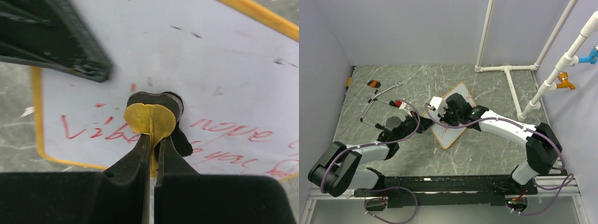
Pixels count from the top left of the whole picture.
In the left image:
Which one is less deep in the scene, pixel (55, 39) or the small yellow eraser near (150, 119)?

pixel (55, 39)

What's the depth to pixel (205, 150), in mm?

about 183 millimeters

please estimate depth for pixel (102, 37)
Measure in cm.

about 10.4 centimeters

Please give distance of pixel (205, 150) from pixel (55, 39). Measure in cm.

about 14.6 centimeters

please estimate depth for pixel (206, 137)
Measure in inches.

about 6.6 inches

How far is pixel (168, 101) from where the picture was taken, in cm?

about 12.5 centimeters

